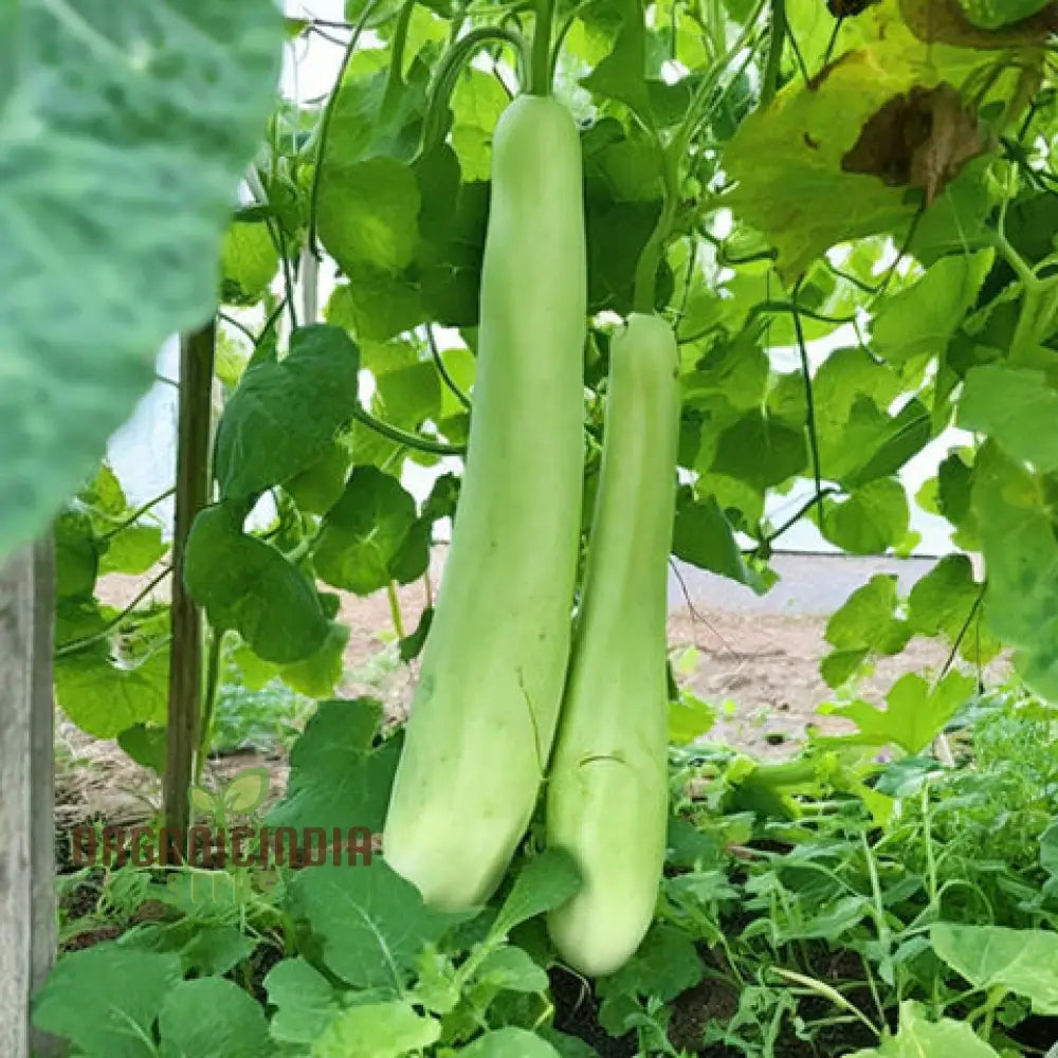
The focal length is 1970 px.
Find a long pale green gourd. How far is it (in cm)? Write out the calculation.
Pixel: (504, 534)
Edge pixels: (459, 903), (554, 103)
Apparent span = sqrt((554 - 459)**2 + (903 - 103)**2) = 806 px
Actual span ~ 56.8 cm
Distance from the camera = focal length * actual span / apparent span = 1970 * 56.8 / 806 = 138.8 cm
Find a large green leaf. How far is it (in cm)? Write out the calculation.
Pixel: (286, 412)
Edge pixels: (222, 492), (347, 335)
Apparent span = sqrt((347 - 222)**2 + (492 - 335)**2) = 201 px
Actual span ~ 14.6 cm
Distance from the camera = focal length * actual span / apparent span = 1970 * 14.6 / 201 = 143.1 cm
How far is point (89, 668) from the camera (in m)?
1.946
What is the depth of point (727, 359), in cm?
189.6
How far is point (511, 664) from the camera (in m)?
1.376
